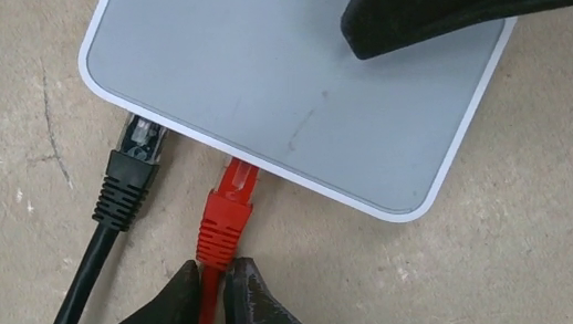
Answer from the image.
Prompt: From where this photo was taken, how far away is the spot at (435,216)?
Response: about 155 millimeters

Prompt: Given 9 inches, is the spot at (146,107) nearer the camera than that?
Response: yes

